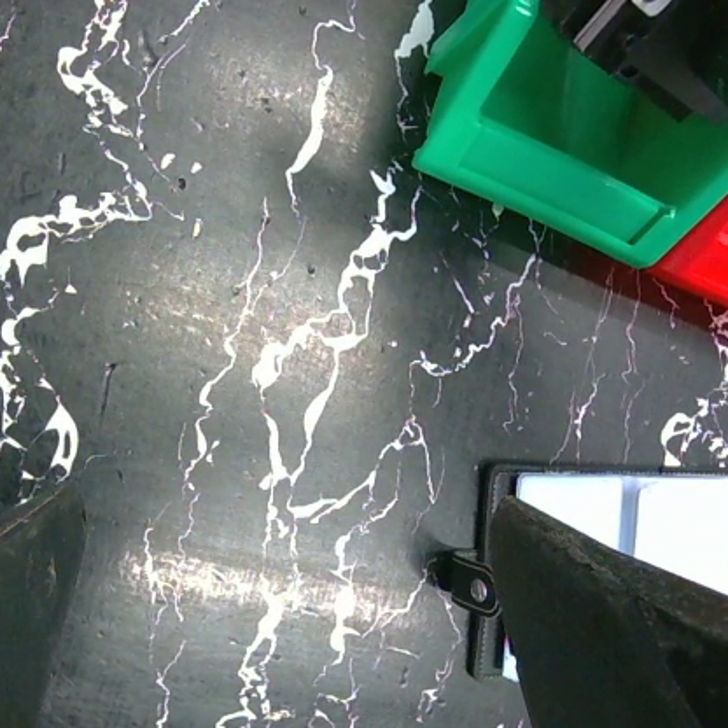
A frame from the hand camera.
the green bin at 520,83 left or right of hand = right
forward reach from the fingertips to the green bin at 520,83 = 24.0 cm
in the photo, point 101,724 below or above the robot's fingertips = below
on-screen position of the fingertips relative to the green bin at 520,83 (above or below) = below
